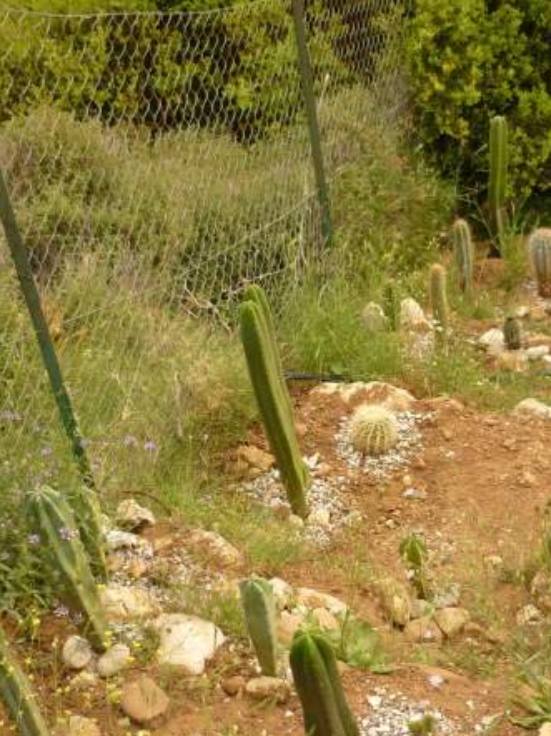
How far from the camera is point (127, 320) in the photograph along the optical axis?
5.19m

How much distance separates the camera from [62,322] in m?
5.09

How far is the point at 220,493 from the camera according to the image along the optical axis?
4504mm

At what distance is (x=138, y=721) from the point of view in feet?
10.3

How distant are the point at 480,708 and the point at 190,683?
85cm

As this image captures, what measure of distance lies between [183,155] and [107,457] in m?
2.33

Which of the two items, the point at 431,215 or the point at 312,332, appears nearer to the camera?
the point at 312,332

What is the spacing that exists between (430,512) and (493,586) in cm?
56

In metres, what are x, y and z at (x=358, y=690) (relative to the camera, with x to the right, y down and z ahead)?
(0.24, 0.94, 3.29)

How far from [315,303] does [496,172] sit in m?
1.75

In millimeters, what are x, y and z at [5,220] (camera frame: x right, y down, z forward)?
(-897, -486, 3959)

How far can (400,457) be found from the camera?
4677 mm

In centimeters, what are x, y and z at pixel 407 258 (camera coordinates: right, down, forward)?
(76, -63, 672)

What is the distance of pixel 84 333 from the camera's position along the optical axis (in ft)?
16.9

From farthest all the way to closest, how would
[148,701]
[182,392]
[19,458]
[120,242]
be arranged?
[120,242]
[182,392]
[19,458]
[148,701]

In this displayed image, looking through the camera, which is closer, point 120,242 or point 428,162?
point 120,242

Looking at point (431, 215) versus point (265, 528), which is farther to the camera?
point (431, 215)

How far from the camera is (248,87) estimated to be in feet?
21.8

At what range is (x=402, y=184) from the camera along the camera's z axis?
685 cm

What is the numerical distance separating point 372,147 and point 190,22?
4.01 ft

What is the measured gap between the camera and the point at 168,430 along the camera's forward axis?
4.73m

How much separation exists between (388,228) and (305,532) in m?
2.87

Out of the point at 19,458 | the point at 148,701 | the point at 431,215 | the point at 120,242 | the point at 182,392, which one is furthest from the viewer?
the point at 431,215
